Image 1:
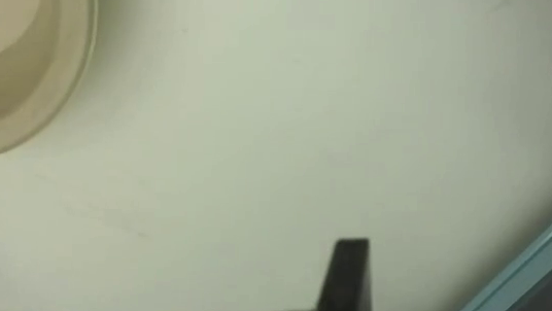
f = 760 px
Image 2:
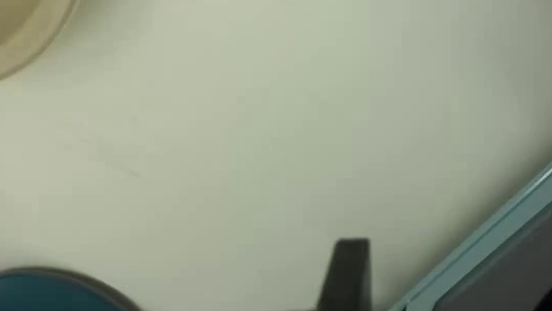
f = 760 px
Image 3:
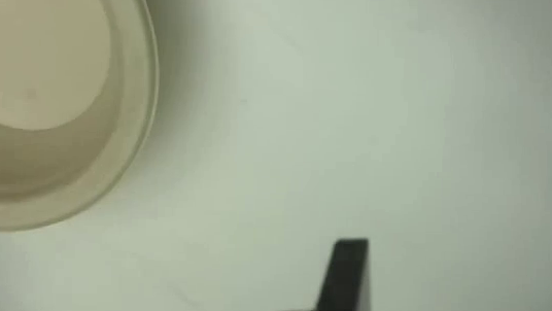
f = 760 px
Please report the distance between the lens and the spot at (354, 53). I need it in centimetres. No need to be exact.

32

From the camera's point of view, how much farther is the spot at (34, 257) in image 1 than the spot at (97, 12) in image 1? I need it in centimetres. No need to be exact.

6

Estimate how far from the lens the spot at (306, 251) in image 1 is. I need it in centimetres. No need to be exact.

38

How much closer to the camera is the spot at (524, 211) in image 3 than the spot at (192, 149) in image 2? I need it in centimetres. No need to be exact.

6

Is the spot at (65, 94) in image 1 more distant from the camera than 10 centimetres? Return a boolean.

True

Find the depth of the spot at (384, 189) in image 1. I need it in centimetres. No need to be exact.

36

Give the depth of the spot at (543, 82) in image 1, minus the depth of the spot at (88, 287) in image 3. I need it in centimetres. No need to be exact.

-8

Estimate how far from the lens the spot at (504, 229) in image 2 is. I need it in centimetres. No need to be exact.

32

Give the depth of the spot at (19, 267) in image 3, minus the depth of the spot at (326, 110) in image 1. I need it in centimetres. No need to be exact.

6

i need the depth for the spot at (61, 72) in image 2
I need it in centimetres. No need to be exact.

39

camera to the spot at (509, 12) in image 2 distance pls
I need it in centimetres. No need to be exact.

32

